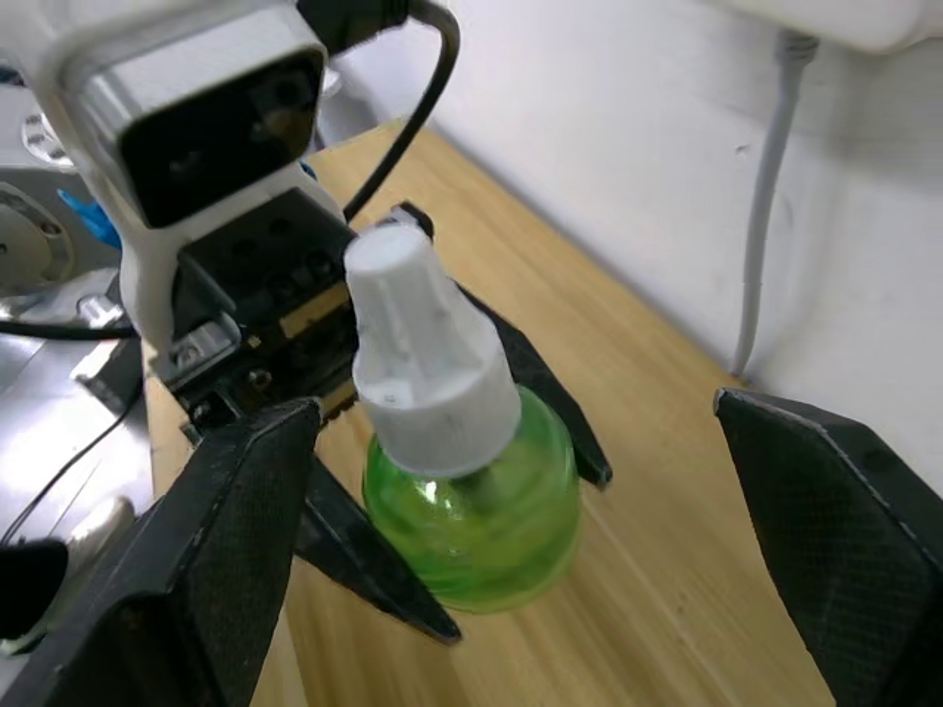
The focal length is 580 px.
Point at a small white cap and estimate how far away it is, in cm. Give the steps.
Location: (433, 382)
Edges: (370, 230), (473, 471)
Size in pixels = √((473 - 370)² + (471 - 230)²) = 262 px
Physical size ≈ 4.3 cm
Distance from the camera = focal length · physical size / size in pixels = 580 · 4.3 / 262 = 9.5 cm
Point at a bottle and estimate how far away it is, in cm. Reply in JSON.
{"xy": [469, 477], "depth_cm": 10.0}
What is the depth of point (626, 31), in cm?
25.7
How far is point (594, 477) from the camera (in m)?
0.132
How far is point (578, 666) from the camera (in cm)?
21.0
